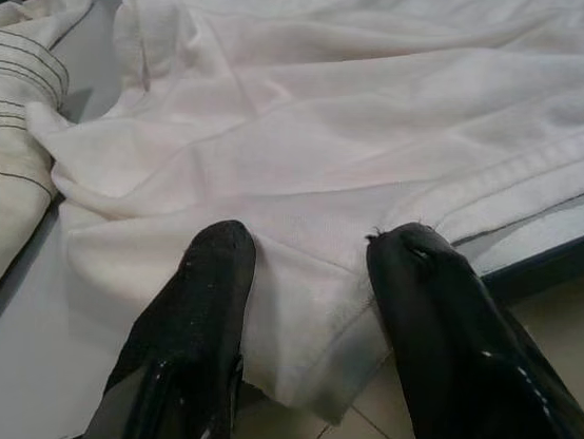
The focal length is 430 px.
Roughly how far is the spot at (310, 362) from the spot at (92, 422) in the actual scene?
4.6 centimeters.
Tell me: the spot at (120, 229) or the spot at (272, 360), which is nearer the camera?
The spot at (272, 360).
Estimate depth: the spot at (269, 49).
19.3 centimeters.
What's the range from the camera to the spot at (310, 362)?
9.1 centimeters.
